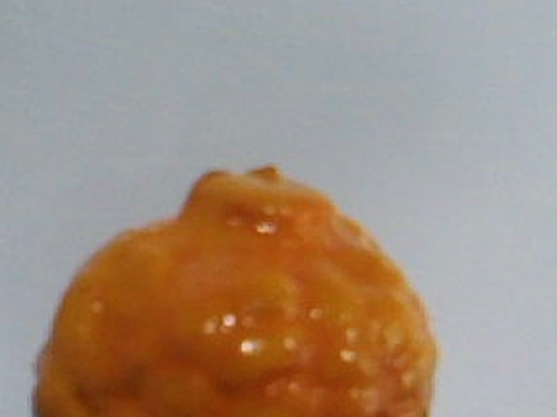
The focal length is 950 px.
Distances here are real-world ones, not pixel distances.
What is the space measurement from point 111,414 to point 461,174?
13.6 centimetres

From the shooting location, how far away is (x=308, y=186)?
0.21 m

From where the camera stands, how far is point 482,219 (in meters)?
0.21

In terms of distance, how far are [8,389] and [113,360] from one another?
12.2 centimetres

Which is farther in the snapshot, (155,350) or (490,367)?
(490,367)

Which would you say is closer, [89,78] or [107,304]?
[107,304]

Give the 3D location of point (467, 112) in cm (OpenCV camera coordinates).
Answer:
(4.1, -2.1, 21.3)

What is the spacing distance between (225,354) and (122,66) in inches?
4.94

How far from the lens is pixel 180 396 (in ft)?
0.30

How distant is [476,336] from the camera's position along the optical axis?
215 millimetres

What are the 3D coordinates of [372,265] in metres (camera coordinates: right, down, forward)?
(0.020, 0.012, 0.202)

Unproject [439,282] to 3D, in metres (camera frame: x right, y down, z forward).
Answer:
(0.035, 0.017, 0.213)

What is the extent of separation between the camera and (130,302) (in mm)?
94

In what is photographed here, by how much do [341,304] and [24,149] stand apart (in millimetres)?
124

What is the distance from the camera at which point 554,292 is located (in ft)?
0.71

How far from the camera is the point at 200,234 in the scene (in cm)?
9.9

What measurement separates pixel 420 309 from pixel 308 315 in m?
0.12

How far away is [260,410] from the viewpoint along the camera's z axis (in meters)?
0.09

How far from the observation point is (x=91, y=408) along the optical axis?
0.304 ft

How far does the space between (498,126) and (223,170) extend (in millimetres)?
61
